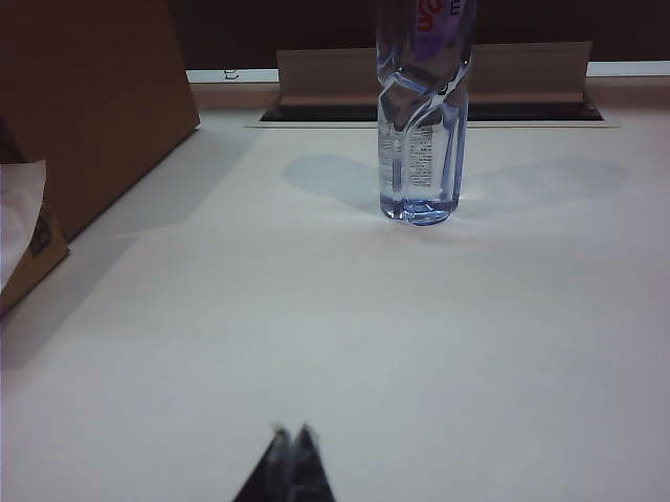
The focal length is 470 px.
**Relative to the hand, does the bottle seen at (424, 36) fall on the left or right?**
Right.

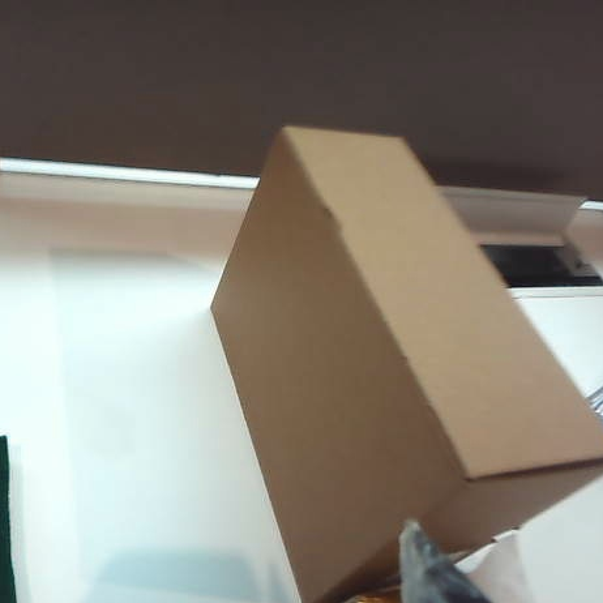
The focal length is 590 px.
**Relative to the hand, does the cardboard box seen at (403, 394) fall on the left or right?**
Right.

